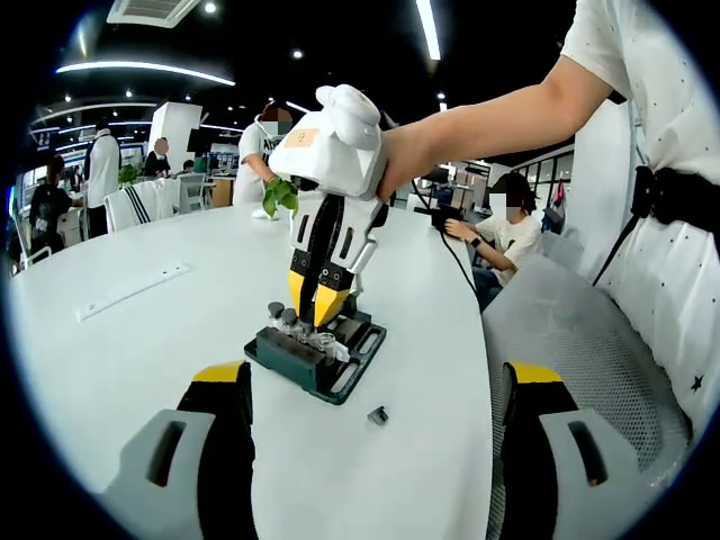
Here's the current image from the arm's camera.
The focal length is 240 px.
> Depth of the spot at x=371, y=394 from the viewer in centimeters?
22.6 cm
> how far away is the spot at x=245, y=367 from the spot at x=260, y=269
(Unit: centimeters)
41.1 cm
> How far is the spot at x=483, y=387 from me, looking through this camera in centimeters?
24.5 cm
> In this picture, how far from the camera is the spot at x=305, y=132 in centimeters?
13.7 cm
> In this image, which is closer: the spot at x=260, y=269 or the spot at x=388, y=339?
the spot at x=388, y=339
